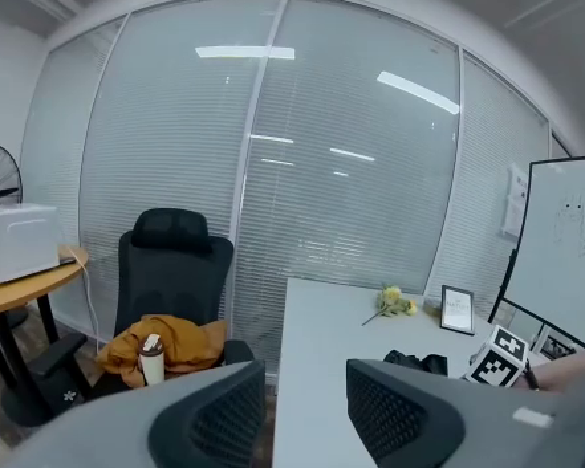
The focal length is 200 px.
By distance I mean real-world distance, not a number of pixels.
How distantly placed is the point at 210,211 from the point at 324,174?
1.904ft

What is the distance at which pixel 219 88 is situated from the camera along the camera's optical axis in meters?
0.90

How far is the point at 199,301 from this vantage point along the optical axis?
78.2cm

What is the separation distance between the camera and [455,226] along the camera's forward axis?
3.174 feet

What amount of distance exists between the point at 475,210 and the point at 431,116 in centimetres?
61.3

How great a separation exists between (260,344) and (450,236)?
1.28 meters

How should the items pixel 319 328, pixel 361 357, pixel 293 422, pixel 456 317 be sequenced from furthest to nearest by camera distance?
pixel 456 317, pixel 319 328, pixel 361 357, pixel 293 422

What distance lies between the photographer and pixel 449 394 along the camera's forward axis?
0.04 meters

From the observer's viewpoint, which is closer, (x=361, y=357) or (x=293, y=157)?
(x=361, y=357)

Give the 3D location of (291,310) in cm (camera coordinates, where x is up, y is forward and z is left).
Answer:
(-25.8, 63.9, 0.6)

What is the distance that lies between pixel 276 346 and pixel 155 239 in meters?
0.85

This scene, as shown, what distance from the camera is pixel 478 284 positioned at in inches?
39.45

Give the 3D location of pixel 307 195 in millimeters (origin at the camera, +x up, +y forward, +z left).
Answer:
(186, 962, -69)

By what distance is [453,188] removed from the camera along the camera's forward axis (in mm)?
940

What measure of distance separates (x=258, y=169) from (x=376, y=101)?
69.4 centimetres

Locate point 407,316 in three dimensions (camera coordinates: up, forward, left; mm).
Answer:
(-329, 700, -476)

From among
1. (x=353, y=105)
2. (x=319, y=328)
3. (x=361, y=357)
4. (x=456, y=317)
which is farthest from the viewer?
(x=353, y=105)

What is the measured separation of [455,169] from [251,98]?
1.14 meters

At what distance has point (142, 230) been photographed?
74.8 centimetres

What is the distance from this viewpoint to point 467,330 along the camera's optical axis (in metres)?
0.57

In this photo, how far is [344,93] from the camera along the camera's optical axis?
0.91 meters

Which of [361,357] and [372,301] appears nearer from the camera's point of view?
[361,357]

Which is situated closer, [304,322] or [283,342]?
[283,342]
